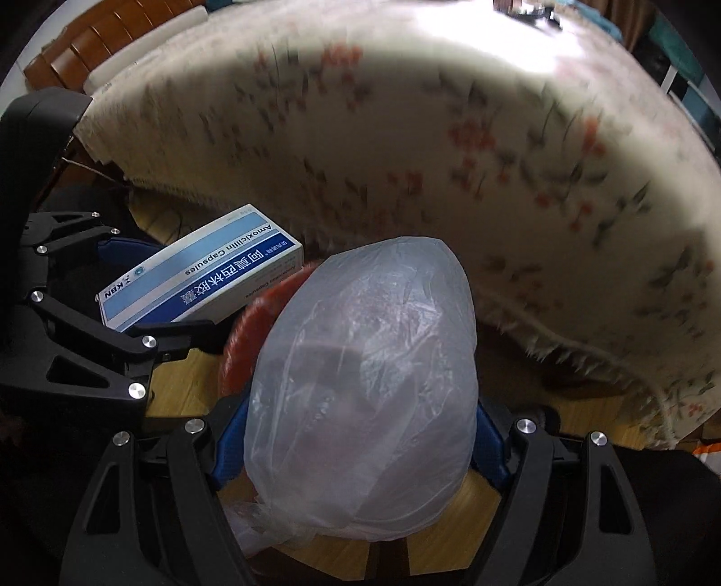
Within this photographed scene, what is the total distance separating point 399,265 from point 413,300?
0.018 metres

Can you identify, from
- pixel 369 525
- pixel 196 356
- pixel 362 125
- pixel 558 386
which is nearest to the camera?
pixel 369 525

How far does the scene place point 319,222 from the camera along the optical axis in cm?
29.5

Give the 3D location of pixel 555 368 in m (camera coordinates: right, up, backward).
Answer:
(0.432, -0.149, -0.477)

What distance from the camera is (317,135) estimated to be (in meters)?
0.183

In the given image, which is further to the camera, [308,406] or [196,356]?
[196,356]

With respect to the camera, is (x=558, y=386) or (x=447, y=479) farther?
(x=558, y=386)

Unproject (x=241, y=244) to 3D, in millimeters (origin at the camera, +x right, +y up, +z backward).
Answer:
(-72, 34, -160)

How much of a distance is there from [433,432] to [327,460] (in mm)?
29

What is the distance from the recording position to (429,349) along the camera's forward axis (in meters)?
0.072

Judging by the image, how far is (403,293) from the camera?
82 mm

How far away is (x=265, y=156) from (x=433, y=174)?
16.3 cm

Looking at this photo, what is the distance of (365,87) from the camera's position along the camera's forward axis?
0.427 ft

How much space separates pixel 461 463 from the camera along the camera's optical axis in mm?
71

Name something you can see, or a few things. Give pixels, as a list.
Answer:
- crumpled clear plastic bag (365,388)

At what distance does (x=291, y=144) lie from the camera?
0.668ft

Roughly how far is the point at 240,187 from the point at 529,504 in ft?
1.246

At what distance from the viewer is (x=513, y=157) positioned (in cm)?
12.0
